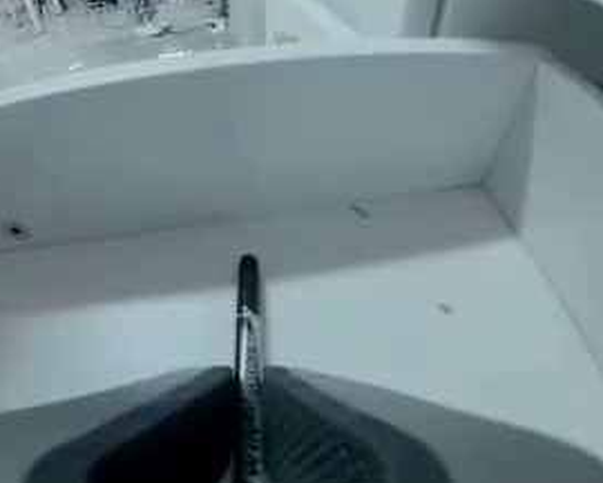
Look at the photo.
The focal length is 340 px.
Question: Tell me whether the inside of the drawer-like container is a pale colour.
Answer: Yes, it is.

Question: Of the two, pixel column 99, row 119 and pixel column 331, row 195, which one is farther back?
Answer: pixel column 331, row 195

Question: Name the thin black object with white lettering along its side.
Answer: A pen.

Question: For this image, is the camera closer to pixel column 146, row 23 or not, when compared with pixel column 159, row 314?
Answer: No.

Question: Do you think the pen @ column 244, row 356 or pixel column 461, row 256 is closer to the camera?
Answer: pen @ column 244, row 356

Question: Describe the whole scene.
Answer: A gripper with two dark fingers holds a thin black pen with white lettering over a pale, open drawer-like container. Two tiny dark bits lie on the container's otherwise bare floor, and a screw shows at the left. Beyond the curved rim, a cluttered area with a shiny floor is partly visible.

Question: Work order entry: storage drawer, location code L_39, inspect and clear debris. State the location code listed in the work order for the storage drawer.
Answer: The location code listed is L_39.

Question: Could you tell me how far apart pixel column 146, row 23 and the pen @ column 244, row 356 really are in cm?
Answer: 258.2

